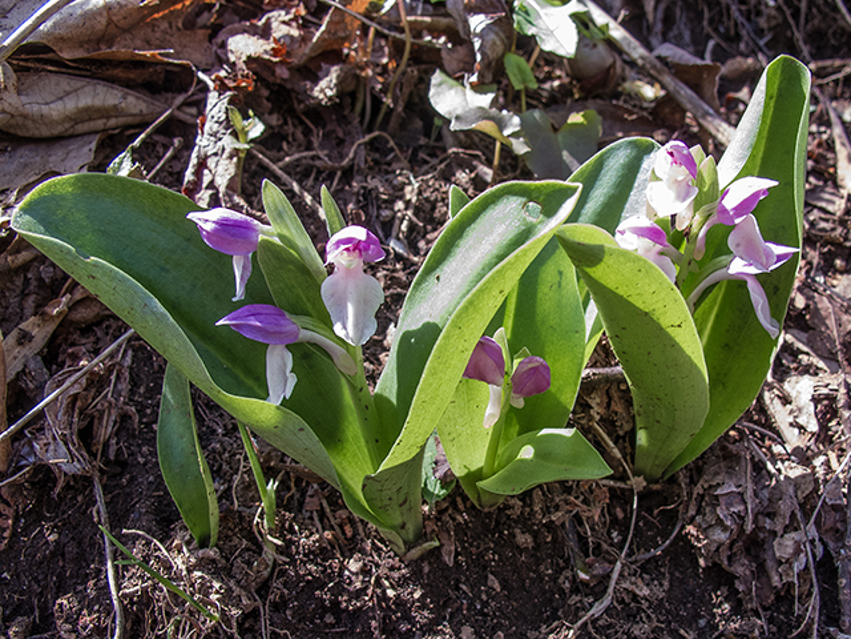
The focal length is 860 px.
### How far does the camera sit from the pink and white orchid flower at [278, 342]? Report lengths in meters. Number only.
0.20

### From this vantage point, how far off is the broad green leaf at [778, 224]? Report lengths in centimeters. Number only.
25

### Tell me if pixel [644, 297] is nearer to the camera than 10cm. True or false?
False

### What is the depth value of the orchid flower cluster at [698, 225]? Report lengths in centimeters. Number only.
24

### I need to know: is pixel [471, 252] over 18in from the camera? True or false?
False

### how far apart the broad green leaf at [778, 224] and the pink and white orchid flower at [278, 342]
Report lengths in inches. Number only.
6

